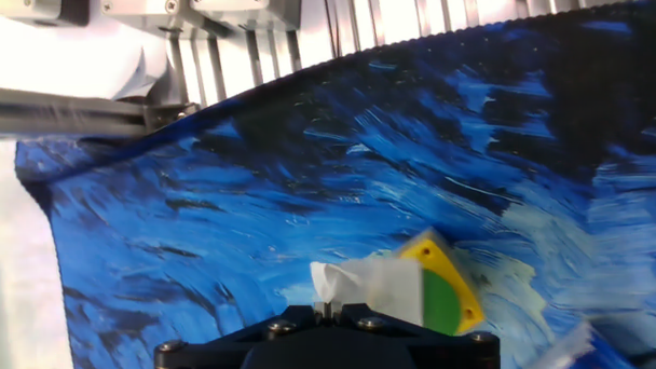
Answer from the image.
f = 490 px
Q: More than 800 millimeters between the camera and point 554,33?
A: nope
Q: what is distance of point 41,316 to the camera
Give it in millimeters.
A: It's about 529 millimeters away.
Q: Give me the range from the camera to point 414,85. Give it in millimeters.
A: Maybe 415 millimeters.
Q: Need depth of point 340,162 from the camera. Give it in millimeters.
A: Depth: 436 millimeters.
Q: Taking depth into account, what's the distance between point 340,162 and point 231,76, in millimeters?
A: Around 135 millimeters, point to point.
Q: What distance is point 195,178 from the camera at, in millimeters?
A: The depth is 474 millimeters.
Q: distance camera point 231,76
Give it in millimeters.
A: I'd estimate 462 millimeters.
Q: Is the gap between the camera and point 95,150 smaller than 240 millimeters?
A: nope
